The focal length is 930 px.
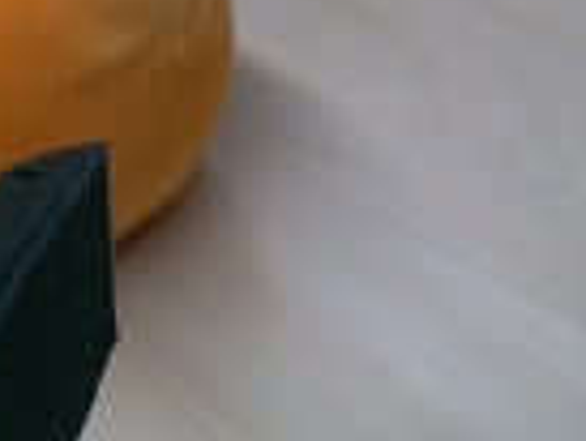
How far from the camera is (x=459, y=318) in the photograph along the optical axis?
215mm

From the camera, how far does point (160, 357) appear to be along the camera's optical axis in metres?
0.217

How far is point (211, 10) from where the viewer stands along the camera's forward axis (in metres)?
0.206

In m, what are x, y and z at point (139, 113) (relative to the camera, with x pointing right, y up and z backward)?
(-0.032, 0.023, -0.195)

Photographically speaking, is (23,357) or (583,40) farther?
(583,40)

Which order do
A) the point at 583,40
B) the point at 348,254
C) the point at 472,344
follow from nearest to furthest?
the point at 472,344, the point at 348,254, the point at 583,40

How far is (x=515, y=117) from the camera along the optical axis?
0.256 m

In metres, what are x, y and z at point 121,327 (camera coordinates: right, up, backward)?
(-0.040, -0.025, -0.224)

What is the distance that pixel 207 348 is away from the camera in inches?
8.55

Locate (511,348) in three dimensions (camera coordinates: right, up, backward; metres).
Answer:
(0.048, -0.028, -0.208)

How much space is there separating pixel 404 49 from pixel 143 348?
0.407ft

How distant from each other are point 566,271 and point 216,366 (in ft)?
0.277

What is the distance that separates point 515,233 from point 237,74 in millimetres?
101

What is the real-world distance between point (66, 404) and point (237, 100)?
7.74 inches

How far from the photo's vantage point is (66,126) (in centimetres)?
18.6

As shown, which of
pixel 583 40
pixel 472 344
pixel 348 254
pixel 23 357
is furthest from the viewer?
pixel 583 40

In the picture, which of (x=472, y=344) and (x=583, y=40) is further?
(x=583, y=40)

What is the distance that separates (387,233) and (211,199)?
48 mm

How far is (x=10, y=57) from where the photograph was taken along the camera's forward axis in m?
0.177

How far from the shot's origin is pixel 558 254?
223mm

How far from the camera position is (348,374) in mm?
208

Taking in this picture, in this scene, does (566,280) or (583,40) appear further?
(583,40)
